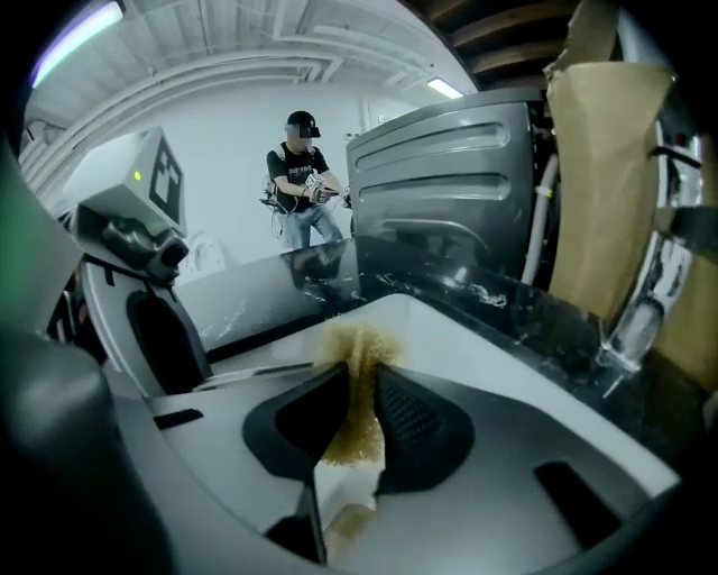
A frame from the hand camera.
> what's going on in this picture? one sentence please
a gripper holds a yellow-brown spongy thing over a white basin set in a dark, shiny counter, while a person in a black cap and t-shirt stands in the background near a big grey appliance.
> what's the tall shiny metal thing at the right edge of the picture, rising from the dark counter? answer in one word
faucet
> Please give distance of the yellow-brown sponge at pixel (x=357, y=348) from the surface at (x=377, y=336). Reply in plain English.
The actual distance between the yellow-brown sponge at pixel (x=357, y=348) and the surface at (x=377, y=336) is close to 1.5 cm.
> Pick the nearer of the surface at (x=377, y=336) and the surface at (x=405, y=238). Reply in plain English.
When the surface at (x=377, y=336) and the surface at (x=405, y=238) are compared by distance to the camera, the closer is the surface at (x=377, y=336).
